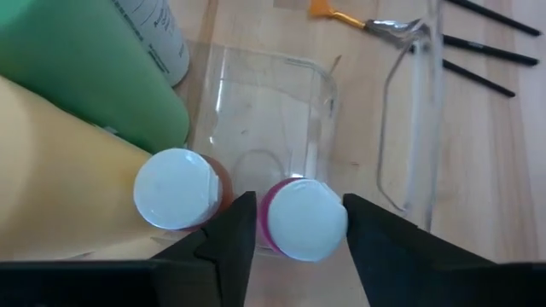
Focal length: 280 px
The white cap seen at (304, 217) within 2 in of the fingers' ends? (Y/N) Y.
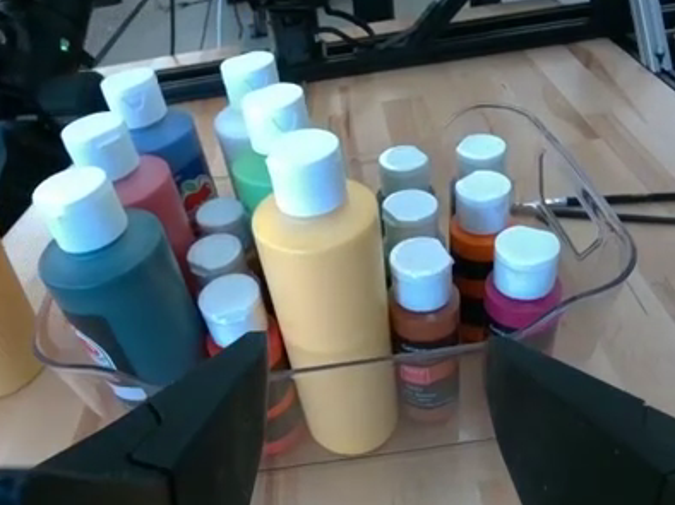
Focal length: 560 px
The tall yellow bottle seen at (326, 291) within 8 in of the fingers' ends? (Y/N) Y.
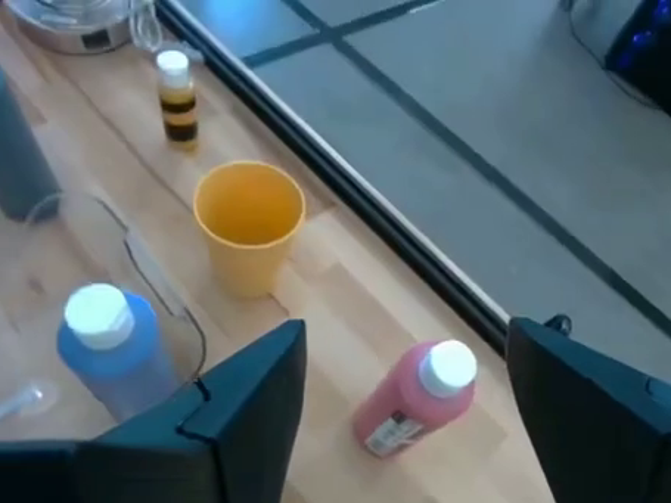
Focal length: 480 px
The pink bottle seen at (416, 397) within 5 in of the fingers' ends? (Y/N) N.
